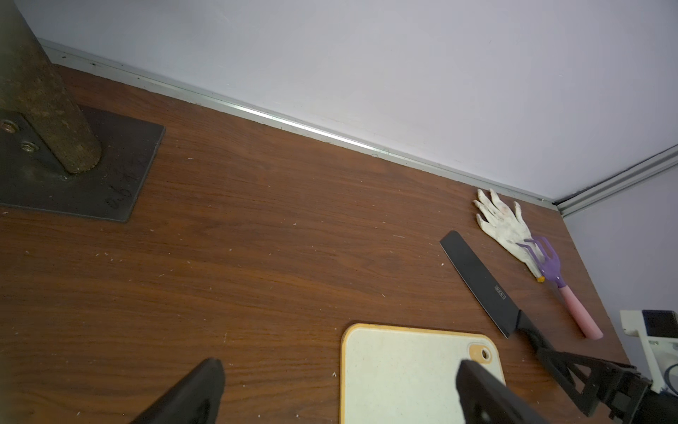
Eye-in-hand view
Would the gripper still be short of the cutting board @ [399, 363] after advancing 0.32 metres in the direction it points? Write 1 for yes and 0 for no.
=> 0
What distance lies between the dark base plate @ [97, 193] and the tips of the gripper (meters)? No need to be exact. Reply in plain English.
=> Around 0.34 metres, I'd say.
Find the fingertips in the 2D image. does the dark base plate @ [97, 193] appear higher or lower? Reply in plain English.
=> In the 2D image, the dark base plate @ [97, 193] appears higher than the fingertips.
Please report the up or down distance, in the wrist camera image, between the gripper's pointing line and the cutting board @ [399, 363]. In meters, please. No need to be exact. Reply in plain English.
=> That's 0.19 metres down, gripper frame.
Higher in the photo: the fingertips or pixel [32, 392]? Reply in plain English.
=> The fingertips are higher in the photo.
